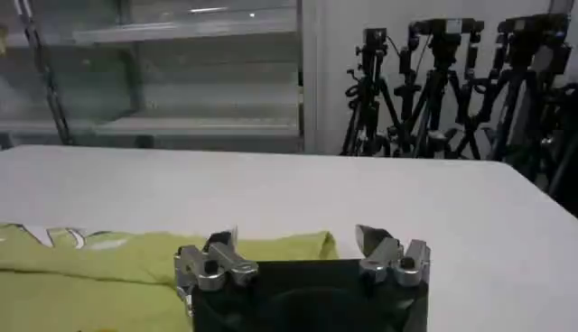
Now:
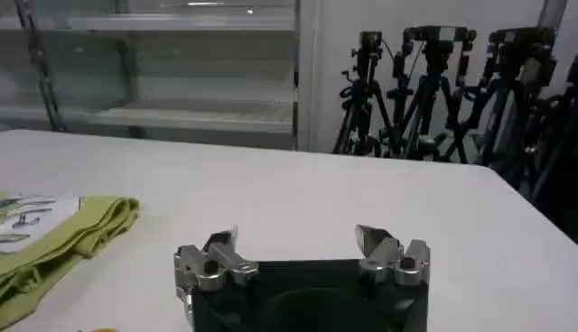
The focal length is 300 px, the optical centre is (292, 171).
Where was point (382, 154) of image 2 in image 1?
[391, 152]
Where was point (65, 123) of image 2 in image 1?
[73, 135]
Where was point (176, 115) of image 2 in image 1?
[182, 122]
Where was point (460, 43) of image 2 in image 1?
[467, 35]
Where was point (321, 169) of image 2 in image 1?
[330, 172]
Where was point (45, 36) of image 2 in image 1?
[51, 51]
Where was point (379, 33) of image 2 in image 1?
[384, 30]
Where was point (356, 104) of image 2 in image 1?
[362, 102]
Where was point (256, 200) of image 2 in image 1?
[265, 208]
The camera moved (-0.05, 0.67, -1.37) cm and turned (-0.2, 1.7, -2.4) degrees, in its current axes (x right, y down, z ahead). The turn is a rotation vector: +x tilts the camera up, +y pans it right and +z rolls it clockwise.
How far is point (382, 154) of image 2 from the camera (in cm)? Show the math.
Same point in image 1: (391, 152)
Lens distortion: small
With the camera's turn undone = (391, 152) rotated by (0.2, -1.7, 2.4) degrees = (382, 155)
Disparity in y = 155 − 154 = 1 px, too small to triangulate
Estimated depth ≈ 125.5 cm
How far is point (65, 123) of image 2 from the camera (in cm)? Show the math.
Same point in image 1: (73, 135)
Lens distortion: small
With the camera's turn undone = (73, 135) rotated by (0.2, -1.7, 2.4) degrees = (61, 124)
Disparity in x = 61 − 65 = -4 px, too small to triangulate
Estimated depth ≈ 117.3 cm
